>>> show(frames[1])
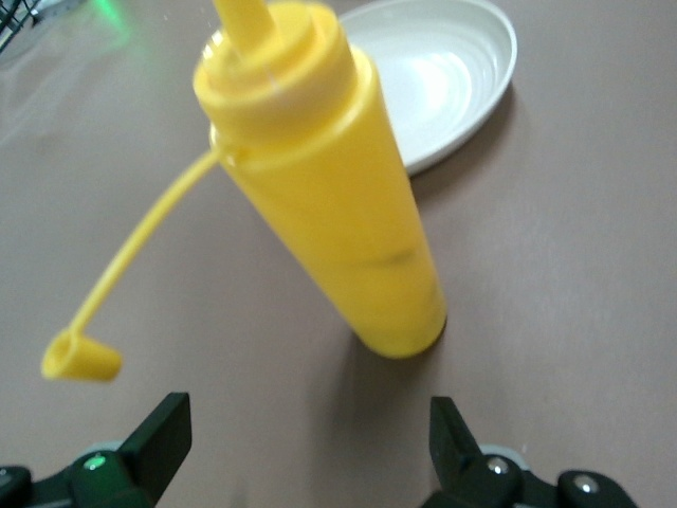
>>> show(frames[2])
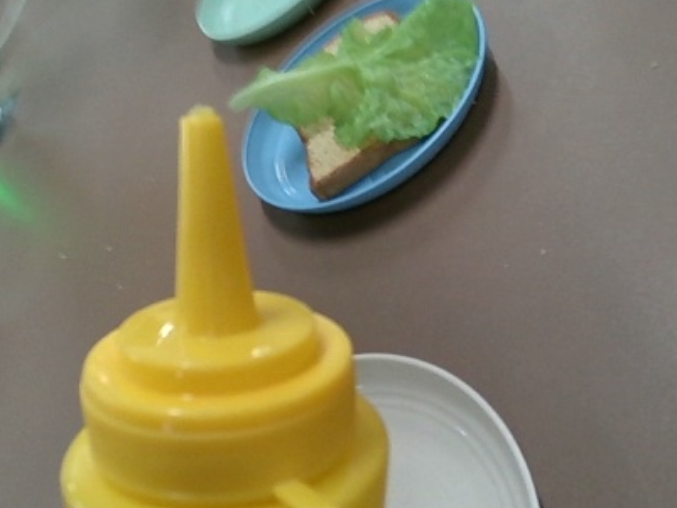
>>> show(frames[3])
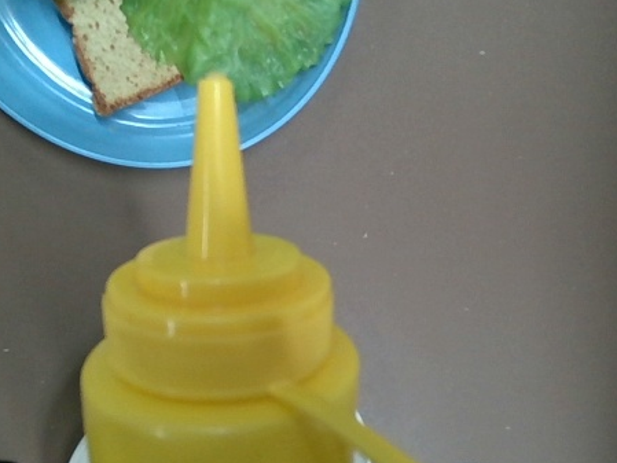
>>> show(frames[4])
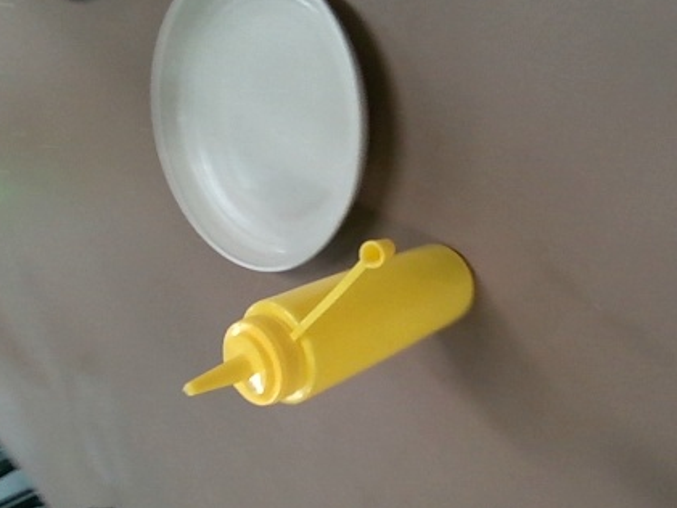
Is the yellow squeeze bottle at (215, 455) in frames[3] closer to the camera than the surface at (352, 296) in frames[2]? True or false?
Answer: true
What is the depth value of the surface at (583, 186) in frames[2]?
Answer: 35.9 centimetres
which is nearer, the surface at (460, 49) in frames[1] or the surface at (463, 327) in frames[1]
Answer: the surface at (463, 327) in frames[1]
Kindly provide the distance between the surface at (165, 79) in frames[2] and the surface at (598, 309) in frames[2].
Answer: 58.1 centimetres
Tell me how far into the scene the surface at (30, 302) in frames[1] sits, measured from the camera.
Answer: 33.8 centimetres
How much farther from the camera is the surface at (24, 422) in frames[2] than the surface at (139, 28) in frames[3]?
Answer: 28.6 centimetres
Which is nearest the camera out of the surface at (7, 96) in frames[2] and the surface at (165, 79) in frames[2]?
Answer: the surface at (165, 79) in frames[2]
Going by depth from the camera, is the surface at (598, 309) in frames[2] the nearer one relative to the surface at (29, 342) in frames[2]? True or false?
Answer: true
